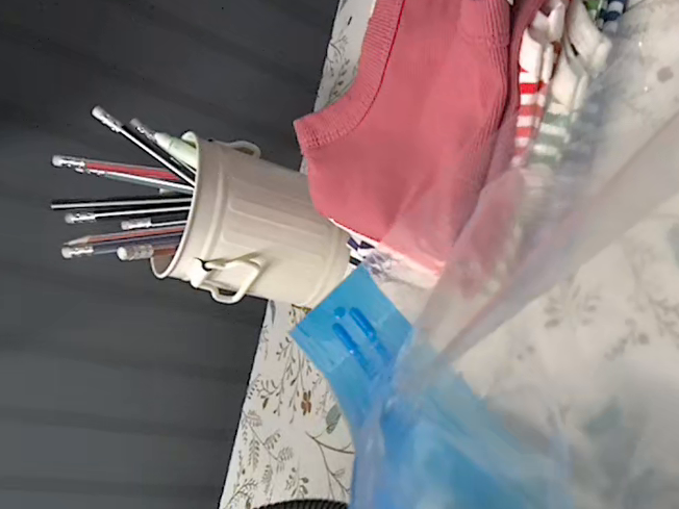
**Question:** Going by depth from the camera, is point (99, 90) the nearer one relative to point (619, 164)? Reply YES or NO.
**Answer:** NO

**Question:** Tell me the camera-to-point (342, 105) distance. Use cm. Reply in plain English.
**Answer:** The estimated depth of point (342, 105) from the camera is 44.4 cm.

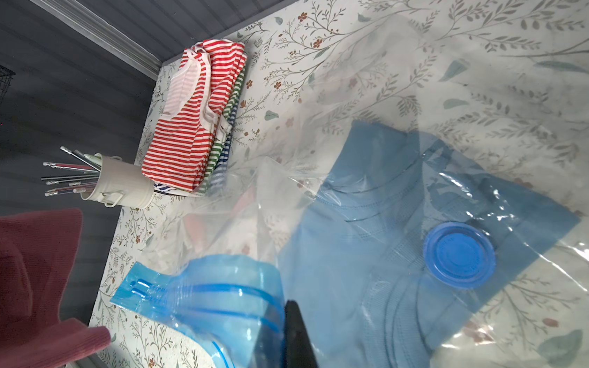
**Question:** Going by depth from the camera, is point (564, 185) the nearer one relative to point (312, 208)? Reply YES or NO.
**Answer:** YES

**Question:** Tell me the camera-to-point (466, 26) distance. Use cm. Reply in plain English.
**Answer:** The estimated depth of point (466, 26) from the camera is 27.4 cm.

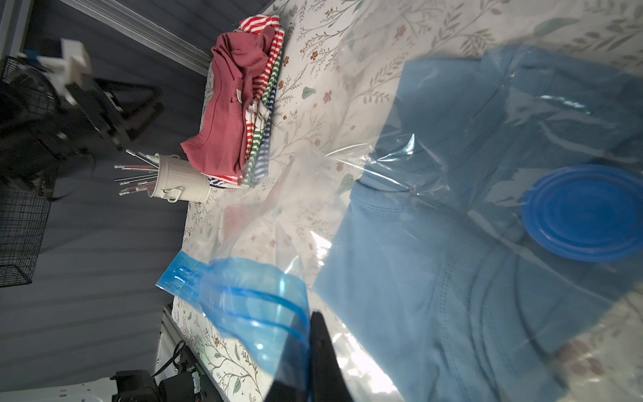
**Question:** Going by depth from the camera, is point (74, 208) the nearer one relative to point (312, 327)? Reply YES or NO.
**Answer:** NO

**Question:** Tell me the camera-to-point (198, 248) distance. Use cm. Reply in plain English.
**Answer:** The estimated depth of point (198, 248) from the camera is 55.5 cm.

